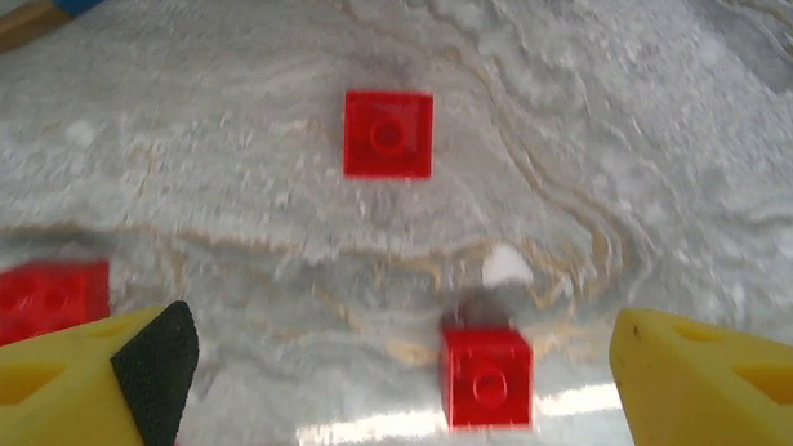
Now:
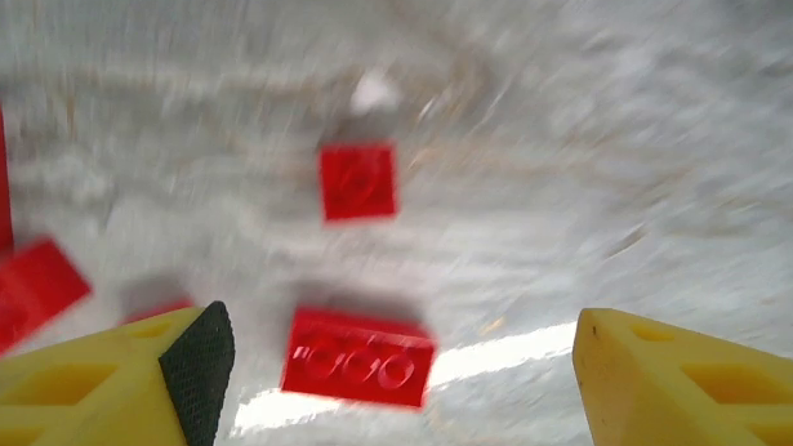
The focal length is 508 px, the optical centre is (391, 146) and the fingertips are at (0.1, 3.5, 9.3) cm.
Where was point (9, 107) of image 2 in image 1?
[116, 263]
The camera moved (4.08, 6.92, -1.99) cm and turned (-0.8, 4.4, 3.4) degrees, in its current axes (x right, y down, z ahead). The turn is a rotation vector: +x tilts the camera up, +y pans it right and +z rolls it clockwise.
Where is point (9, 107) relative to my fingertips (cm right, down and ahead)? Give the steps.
Same point in image 1: (116, 263)
Lens distortion: small
Corrected for the turn = (116, 263) rotated by (0.8, -4.4, -3.4) degrees = (72, 279)
Shift in y = 279 - 107 = 172 px
Pixels from centre = 279 - 146 = 133 px
Depth = (focal length × move down - pixels from centre × move ahead) / shift = (508 × 6.92 - 133 × (-1.99)) / 172 = (3515.36 - (-264.67)) / 172 = 3780.03 / 172 = 22.0 cm
Right of the camera ≈ -16.8 cm
Down from the camera ≈ -1.7 cm
Offset = (right, down, depth) - fingertips = (-16.8, -1.7, 22.0) - (0.1, 3.5, 9.3) = (-16.9, -5.2, 12.7) cm
Is that point where the fingertips would close? no
